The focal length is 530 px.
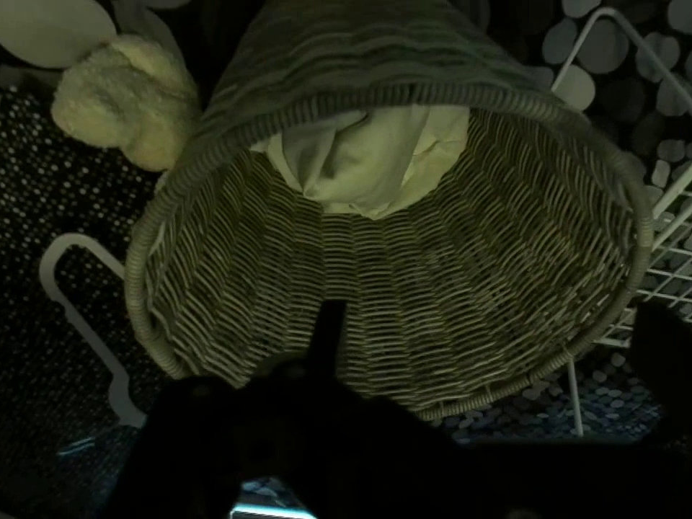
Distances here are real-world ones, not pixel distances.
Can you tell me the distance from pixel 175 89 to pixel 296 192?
13.0cm

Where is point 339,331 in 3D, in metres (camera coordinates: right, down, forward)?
(-0.001, 0.019, 0.138)

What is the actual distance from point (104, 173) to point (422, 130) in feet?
0.895

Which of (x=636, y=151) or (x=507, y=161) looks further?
(x=636, y=151)

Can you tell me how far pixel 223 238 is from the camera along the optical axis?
393mm

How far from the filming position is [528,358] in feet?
1.191

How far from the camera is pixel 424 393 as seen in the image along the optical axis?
15.32 inches

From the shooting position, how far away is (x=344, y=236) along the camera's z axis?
1.600 ft

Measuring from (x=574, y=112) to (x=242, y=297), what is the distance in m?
0.260

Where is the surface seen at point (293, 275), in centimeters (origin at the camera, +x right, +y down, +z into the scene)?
(-4.3, 1.3, 43.8)

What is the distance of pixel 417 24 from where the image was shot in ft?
0.877

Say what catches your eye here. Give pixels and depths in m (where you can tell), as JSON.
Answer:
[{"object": "white hanger", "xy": [85, 324]}, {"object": "towel", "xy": [376, 163], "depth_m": 0.395}, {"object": "cream stuffed toy", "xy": [127, 101], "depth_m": 0.425}]

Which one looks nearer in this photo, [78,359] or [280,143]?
[280,143]

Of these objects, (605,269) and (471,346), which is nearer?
(605,269)

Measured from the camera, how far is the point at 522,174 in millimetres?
389

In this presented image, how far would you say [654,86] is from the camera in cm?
45.7

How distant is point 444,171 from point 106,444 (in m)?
0.513

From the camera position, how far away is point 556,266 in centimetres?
35.6
